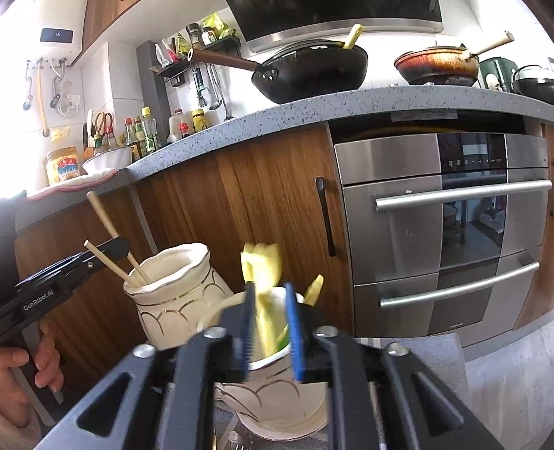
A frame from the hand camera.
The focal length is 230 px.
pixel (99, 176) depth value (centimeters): 36.2
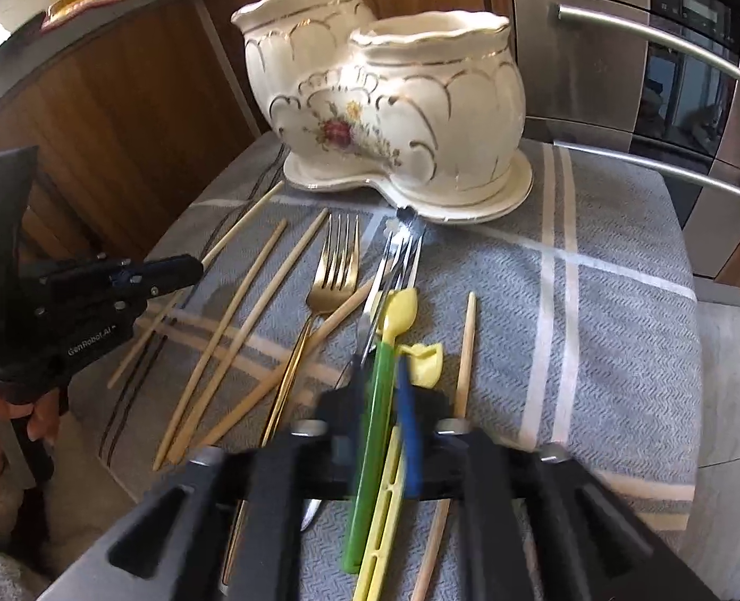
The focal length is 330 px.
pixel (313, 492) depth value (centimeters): 6.9
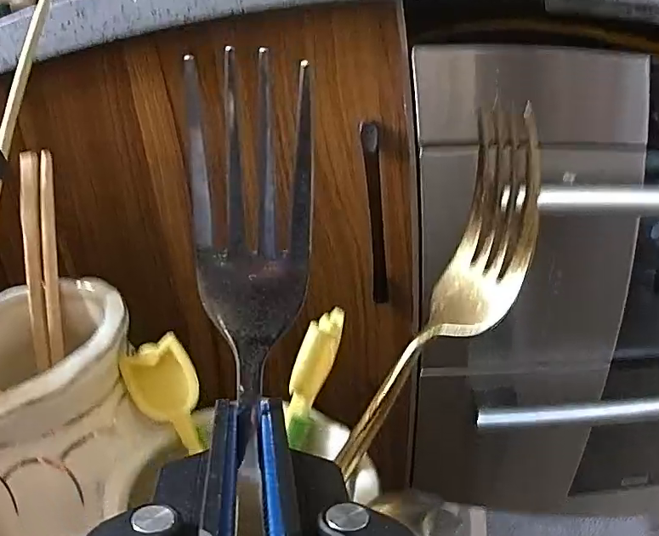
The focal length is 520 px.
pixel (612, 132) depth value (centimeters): 36.6
